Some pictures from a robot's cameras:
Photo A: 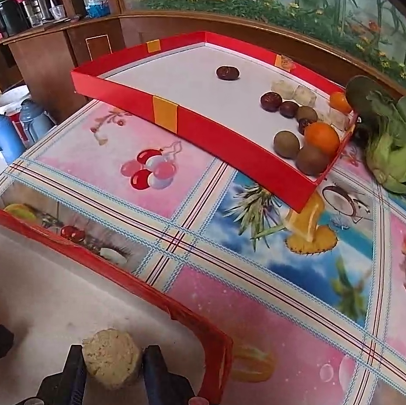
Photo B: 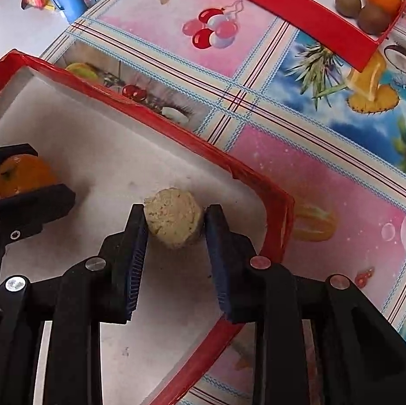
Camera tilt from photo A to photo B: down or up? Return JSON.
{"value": "down"}
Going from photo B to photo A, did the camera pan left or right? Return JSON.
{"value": "right"}
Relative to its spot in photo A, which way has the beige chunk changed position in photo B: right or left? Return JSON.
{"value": "right"}
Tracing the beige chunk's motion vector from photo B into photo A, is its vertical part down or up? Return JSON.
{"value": "down"}
